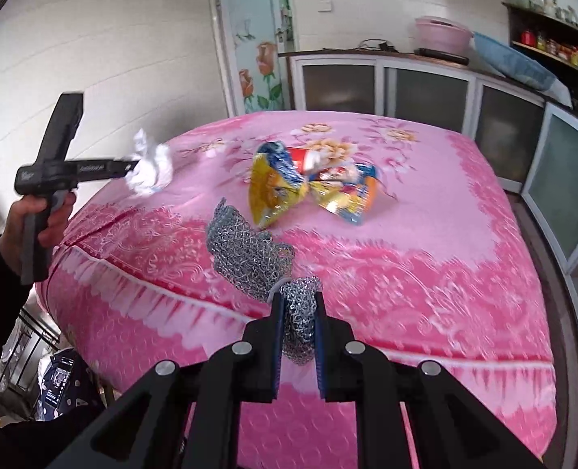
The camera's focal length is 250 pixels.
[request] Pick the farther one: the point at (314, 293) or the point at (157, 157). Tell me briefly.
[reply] The point at (157, 157).
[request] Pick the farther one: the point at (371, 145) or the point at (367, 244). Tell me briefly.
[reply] The point at (371, 145).
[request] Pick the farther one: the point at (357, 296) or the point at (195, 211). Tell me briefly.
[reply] The point at (195, 211).
